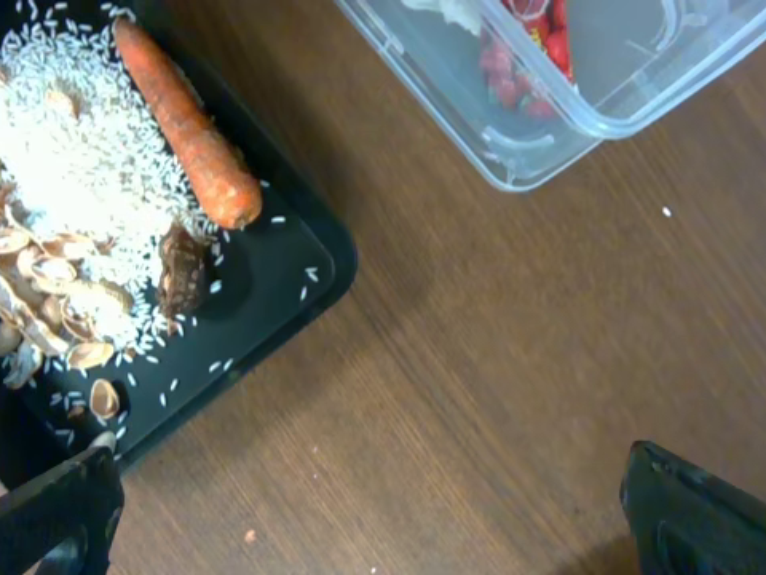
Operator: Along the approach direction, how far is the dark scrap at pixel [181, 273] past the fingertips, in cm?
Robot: Roughly 16.3 cm ahead of the tips.
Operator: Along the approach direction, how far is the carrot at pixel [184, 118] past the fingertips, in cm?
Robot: Roughly 19.9 cm ahead of the tips.
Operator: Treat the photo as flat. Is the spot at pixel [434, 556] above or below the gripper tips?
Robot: The spot at pixel [434, 556] appears below the gripper tips in the photo.
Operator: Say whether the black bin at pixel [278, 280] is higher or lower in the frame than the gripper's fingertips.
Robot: In the frame, the black bin at pixel [278, 280] appears higher than the gripper's fingertips.
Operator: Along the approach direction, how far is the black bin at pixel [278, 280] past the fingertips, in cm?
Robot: Roughly 18.2 cm ahead of the tips.
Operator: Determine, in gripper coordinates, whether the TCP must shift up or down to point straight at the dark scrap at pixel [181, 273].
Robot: You'd move down.
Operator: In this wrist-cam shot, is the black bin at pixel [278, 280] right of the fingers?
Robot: Nope
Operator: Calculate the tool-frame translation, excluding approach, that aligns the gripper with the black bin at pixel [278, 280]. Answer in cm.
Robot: Go 5.2 cm left and 4.6 cm down.
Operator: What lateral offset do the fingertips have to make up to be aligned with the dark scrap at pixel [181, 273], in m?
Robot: Close to 0.096 m left.
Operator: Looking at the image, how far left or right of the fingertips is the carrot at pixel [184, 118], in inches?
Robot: About 3.8 in left, I think.
